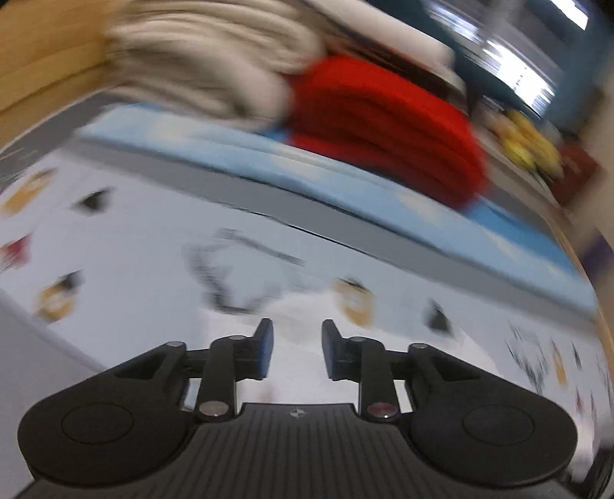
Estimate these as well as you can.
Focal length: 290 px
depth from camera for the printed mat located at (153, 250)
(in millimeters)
Somewhere near 370 mm.
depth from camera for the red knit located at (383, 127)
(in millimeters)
Somewhere near 599 mm.
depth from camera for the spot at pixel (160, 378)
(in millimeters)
Somewhere near 70 mm.
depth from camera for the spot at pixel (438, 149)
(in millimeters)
Somewhere near 600 mm.
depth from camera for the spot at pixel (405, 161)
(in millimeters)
Somewhere near 664 mm.
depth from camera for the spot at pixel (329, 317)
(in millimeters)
Somewhere near 389 mm.
